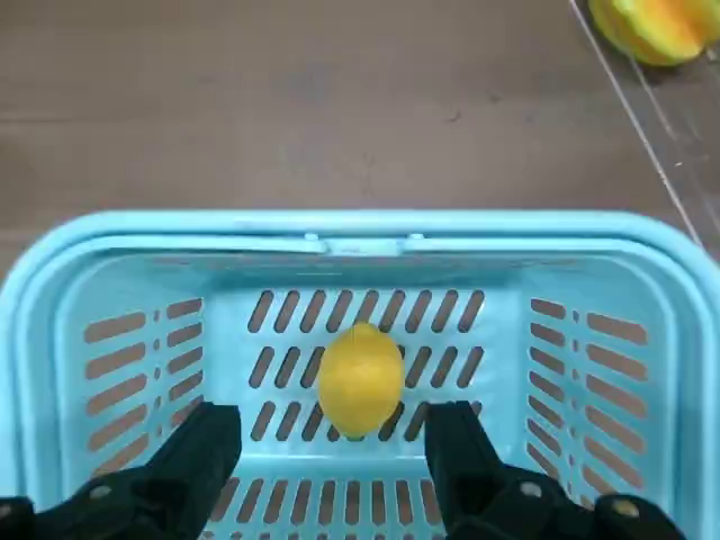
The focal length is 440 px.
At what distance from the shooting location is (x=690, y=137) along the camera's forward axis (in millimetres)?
352

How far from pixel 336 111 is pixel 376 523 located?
31.3cm

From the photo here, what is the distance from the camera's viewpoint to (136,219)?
0.182 m

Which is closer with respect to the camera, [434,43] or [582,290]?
[582,290]

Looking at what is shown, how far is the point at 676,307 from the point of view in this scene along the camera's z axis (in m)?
0.192

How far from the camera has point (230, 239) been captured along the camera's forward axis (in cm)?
18.4

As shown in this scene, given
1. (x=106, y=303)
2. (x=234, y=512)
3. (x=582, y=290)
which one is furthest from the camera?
(x=234, y=512)

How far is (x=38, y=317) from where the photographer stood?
189 millimetres

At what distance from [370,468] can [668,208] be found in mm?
327

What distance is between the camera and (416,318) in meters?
0.362

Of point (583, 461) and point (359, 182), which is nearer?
point (583, 461)

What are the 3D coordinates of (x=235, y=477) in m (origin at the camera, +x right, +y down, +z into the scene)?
(-0.104, 0.165, 0.351)

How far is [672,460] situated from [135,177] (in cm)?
40.6

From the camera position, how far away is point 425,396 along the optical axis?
0.366 m

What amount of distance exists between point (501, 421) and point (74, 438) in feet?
0.994

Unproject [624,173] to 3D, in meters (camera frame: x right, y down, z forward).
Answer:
(0.215, -0.083, 0.354)

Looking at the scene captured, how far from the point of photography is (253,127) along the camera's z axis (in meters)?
0.357

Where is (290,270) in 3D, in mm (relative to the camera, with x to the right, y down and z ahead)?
(-59, -3, 355)

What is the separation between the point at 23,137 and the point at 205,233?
0.967 feet

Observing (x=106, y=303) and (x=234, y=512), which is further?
(x=234, y=512)

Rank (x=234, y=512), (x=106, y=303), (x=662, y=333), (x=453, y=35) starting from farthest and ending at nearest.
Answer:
(x=453, y=35) > (x=234, y=512) > (x=106, y=303) > (x=662, y=333)

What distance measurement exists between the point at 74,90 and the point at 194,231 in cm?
27.7

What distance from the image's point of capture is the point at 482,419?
1.205ft
